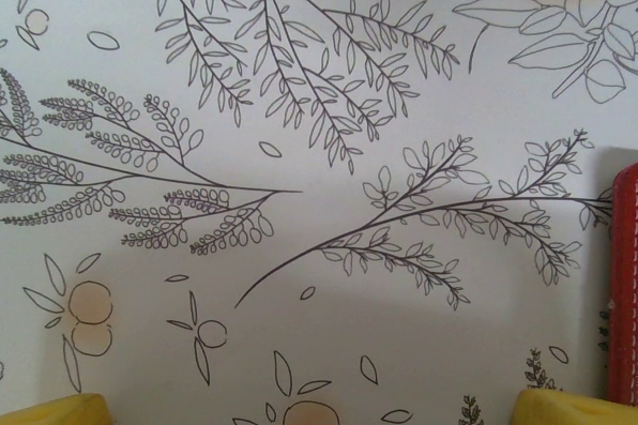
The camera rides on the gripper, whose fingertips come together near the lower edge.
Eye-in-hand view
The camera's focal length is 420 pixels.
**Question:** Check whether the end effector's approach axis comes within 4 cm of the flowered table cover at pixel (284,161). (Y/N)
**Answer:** N.

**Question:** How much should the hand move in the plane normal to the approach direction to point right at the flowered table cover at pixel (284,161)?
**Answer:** The gripper should go 0.8 cm left and 5.0 cm up.

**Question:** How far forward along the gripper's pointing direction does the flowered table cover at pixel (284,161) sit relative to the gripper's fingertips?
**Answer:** Around 2.6 cm to go.

